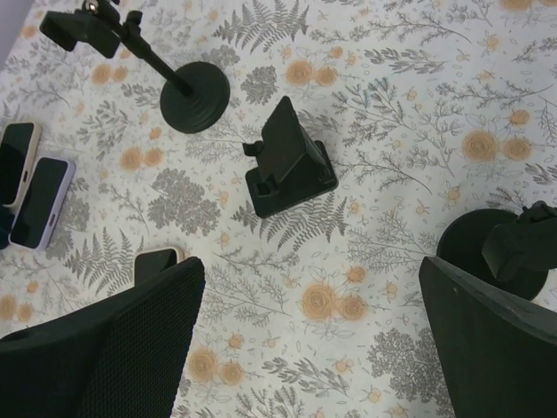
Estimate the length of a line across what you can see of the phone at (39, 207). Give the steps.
Real span ≈ 14.5 cm
Opposite edges: (26, 245), (57, 158)
Span in pixels = sqrt((57 - 26)^2 + (245 - 158)^2) = 92 px
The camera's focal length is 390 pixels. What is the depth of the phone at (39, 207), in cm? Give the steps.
Distance = focal length * real span / span in pixels = 390 * 14.5 / 92 = 61.5 cm
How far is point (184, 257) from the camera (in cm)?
52.4
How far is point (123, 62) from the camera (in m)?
0.636
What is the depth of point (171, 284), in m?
0.116
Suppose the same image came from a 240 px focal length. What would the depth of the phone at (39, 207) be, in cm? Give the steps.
Distance = focal length * real span / span in pixels = 240 * 14.5 / 92 = 37.8 cm
